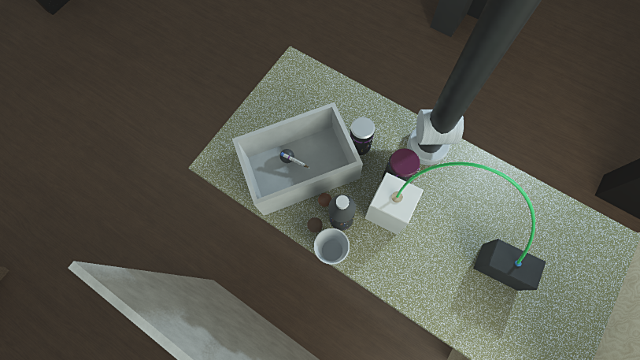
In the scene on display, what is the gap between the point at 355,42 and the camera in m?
2.273

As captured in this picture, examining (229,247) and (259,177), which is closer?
(259,177)

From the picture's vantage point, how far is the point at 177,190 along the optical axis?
6.521 feet

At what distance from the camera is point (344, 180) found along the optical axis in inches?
37.76

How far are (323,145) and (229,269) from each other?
1.096m

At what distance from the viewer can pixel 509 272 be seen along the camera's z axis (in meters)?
0.807

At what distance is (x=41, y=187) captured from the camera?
203.1 cm

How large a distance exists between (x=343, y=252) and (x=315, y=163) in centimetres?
28.0

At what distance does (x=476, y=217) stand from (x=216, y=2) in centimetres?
233.4

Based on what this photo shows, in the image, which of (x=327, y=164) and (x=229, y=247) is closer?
(x=327, y=164)

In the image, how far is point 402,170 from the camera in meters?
0.845

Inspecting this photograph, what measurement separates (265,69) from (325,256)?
1642 millimetres

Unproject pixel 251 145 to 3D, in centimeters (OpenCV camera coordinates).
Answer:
(-19.6, -9.9, 97.8)

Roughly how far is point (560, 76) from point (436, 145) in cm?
177.2

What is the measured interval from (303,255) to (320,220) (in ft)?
3.108

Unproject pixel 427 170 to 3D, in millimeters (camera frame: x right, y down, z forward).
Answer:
(213, -18, 674)

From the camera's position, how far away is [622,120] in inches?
78.82

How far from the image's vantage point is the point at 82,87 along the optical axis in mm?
2252

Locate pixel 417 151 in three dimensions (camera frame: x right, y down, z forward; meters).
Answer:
(0.284, -0.082, 0.986)

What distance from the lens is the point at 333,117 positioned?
0.990 m
